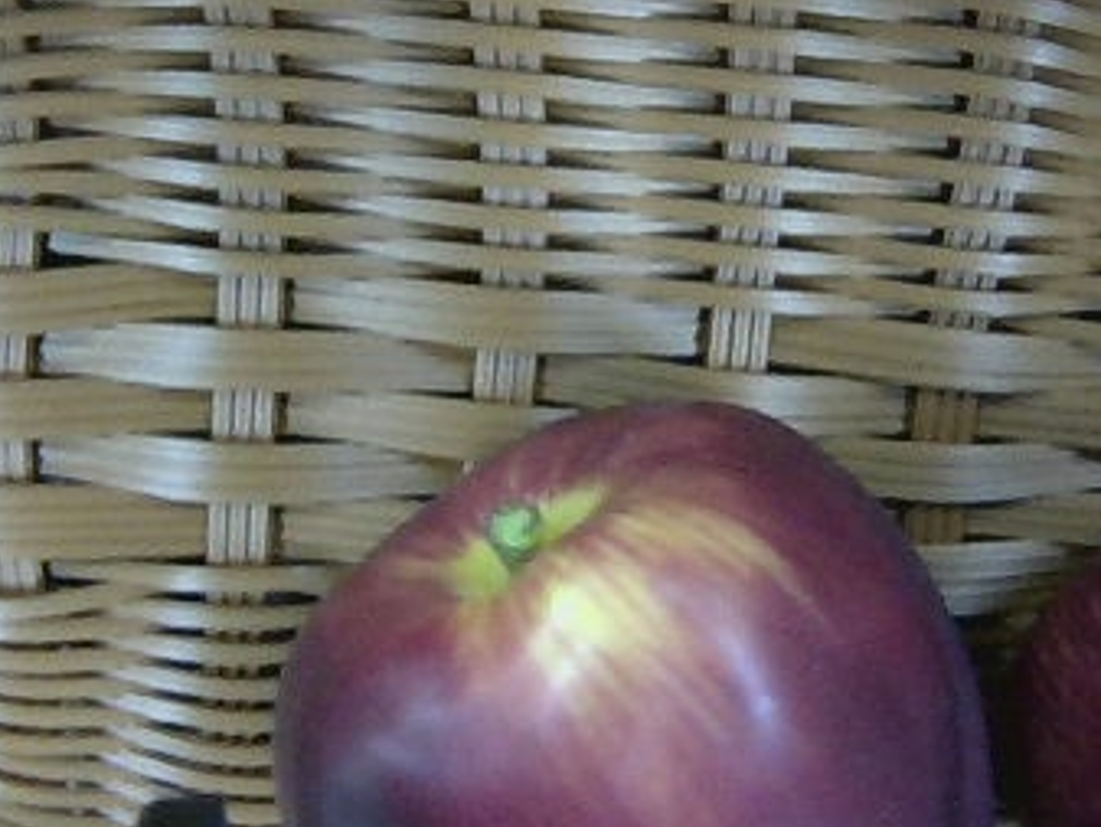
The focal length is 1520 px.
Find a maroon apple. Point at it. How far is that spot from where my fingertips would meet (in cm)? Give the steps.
Where the fingertips would meet: pixel (680, 825), depth: about 16.0 cm
Maroon apple: pixel (638, 769), depth: about 14.7 cm
Forward = object depth - fingertip depth = 14.7 - 16.0 = -1.3 cm
Right of the fingertips: about -0.5 cm
Down from the fingertips: about -1.0 cm
Total distance = sqrt(forward^2 + right^2 + down^2) = sqrt((-1.3)^2 + (-0.5)^2 + (-1.0)^2) = 1.7 cm
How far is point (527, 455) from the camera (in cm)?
17.3
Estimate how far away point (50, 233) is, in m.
0.195
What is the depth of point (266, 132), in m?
0.190
